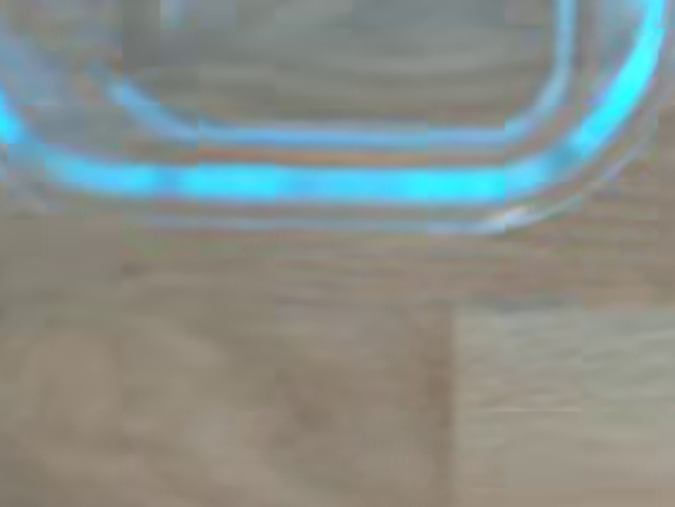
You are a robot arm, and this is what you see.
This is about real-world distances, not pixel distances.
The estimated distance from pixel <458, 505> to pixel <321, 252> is six centimetres.
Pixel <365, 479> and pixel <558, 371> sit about four centimetres from each other.
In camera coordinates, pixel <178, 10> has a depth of thirty centimetres.
